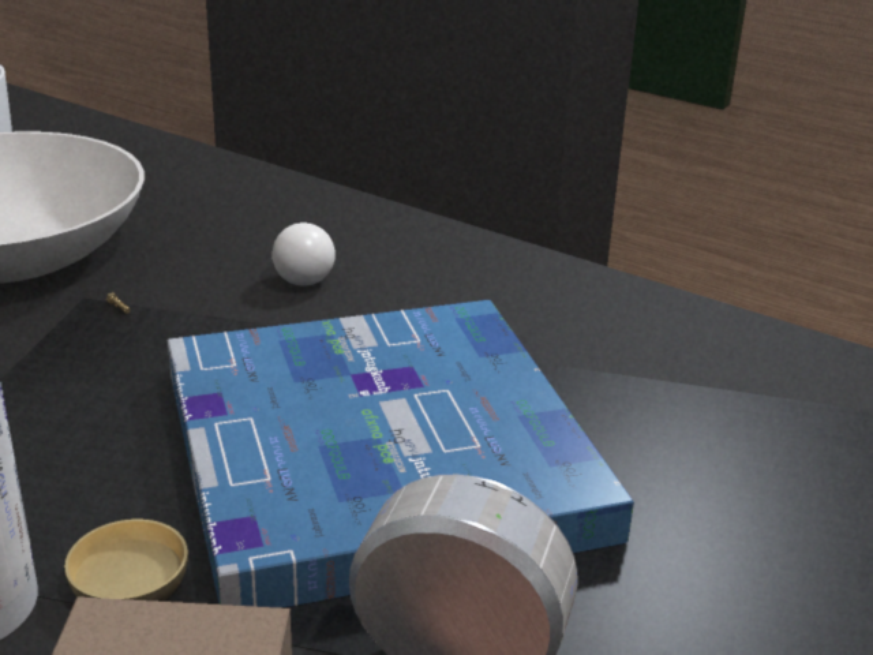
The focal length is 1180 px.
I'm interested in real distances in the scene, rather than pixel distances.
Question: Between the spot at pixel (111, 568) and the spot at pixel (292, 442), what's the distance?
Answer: approximately 102 mm

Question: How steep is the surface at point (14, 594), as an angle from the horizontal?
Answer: approximately 89°

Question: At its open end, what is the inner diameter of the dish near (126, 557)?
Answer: approximately 49 mm

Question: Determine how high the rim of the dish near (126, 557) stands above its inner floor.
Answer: approximately 9 mm

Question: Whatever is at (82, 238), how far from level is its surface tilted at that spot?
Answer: approximately 63°

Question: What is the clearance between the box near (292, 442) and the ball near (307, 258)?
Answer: approximately 75 mm

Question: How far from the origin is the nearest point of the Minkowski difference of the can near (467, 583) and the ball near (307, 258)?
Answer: approximately 287 mm

